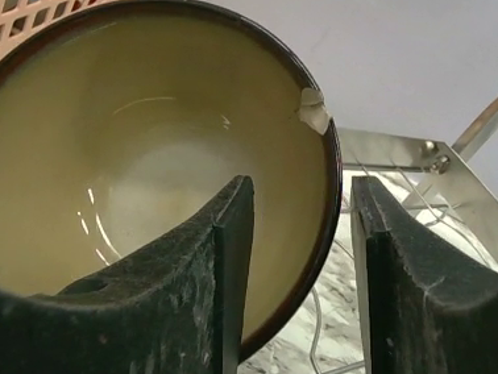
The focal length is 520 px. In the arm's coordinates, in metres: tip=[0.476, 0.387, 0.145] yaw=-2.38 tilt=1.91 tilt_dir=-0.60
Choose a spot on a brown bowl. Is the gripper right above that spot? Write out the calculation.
Brown bowl: at (108, 127)
Spot straight below the gripper: (293, 197)
Gap right in the picture ~ -0.056 m
Gap up in the picture ~ 0.019 m
Picture right, in the arm's axes = (cos(yaw), sin(yaw)) = (cos(-2.38), sin(-2.38)) = (-0.724, -0.690)
Picture up, in the arm's axes = (-sin(yaw), cos(yaw)) = (0.690, -0.724)
Move = gap right * picture right + gap up * picture up = -0.056 * (-0.724, -0.690) + 0.019 * (0.690, -0.724) = (0.054, 0.025) m
Goal = tip + move = (0.476, 0.387) + (0.054, 0.025) = (0.530, 0.412) m
Distance to move = sqrt(0.054**2 + 0.025**2) = 0.060 m
Lined up (within 0.02 m)? 0.060 >= 0.02, so no
